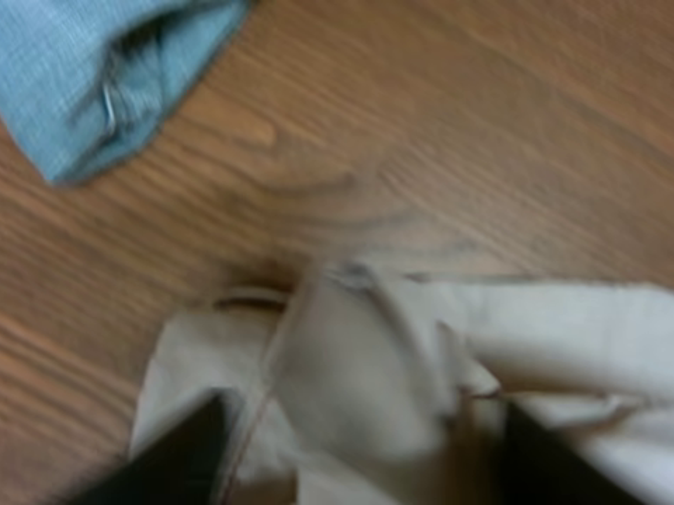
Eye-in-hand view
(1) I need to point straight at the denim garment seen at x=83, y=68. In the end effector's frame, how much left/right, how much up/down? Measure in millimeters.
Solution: Move the gripper 91 mm left and 62 mm up.
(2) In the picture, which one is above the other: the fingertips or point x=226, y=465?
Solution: The fingertips appear above point x=226, y=465 in the picture.
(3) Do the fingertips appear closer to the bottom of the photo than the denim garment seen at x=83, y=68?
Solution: Yes.
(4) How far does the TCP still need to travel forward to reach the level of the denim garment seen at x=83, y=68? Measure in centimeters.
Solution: Something like 8.7 cm.
